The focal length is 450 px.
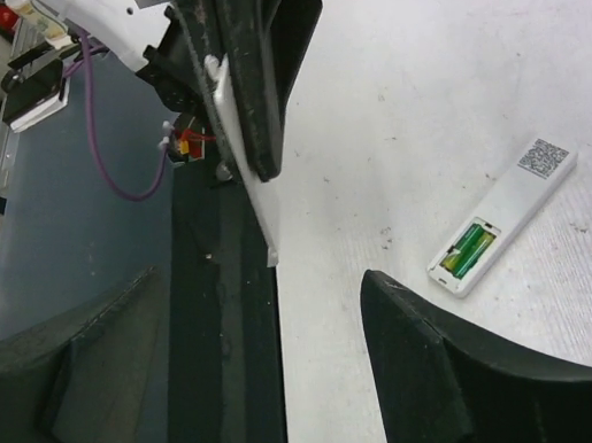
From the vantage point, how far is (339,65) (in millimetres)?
527

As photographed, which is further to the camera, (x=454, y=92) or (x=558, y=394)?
(x=454, y=92)

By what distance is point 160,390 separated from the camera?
476 mm

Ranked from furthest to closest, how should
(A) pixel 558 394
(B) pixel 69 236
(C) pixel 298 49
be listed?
(B) pixel 69 236 → (C) pixel 298 49 → (A) pixel 558 394

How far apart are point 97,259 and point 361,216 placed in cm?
36.7

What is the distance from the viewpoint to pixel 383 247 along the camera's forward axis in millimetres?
425

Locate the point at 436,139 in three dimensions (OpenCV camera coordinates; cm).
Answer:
(13.3, -7.8, 44.1)

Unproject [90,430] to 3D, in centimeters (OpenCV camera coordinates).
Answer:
(-4.2, 4.3, 8.8)

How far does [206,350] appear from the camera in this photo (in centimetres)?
46.8

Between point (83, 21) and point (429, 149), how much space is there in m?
0.348

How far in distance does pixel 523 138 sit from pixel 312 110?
22.2cm

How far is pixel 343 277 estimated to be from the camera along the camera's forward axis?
43.2 cm

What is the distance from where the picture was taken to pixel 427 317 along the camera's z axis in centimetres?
10.3

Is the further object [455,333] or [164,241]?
[164,241]

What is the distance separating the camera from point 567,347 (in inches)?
13.25

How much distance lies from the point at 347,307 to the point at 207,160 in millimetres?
263

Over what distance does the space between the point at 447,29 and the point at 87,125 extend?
0.554 m

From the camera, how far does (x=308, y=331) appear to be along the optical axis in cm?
42.8

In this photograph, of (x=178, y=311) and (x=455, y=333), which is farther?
(x=178, y=311)

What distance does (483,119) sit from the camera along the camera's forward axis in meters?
0.427

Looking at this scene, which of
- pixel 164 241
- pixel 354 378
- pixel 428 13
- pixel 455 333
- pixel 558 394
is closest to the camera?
pixel 558 394

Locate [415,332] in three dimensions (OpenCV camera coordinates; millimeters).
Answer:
(25, 24, 98)

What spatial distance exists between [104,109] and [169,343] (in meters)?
0.424
